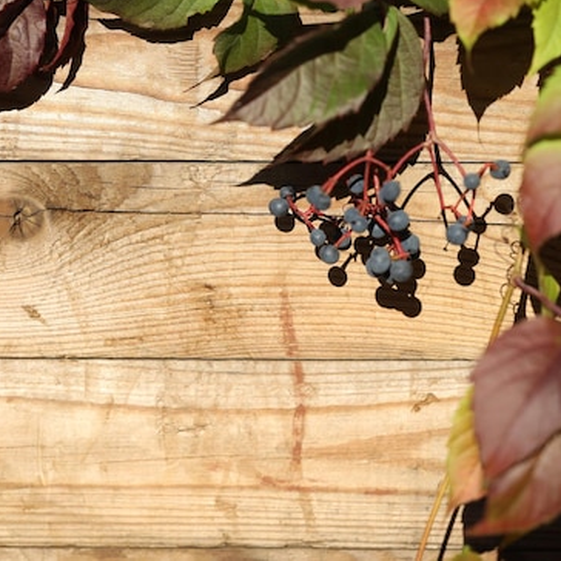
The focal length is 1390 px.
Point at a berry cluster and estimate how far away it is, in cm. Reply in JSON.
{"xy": [376, 214], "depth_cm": 56.8}
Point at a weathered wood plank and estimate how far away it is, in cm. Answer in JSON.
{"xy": [137, 275], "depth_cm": 59.4}
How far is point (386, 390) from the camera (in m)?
0.594
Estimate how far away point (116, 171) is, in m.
0.592
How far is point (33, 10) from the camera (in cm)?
57.6
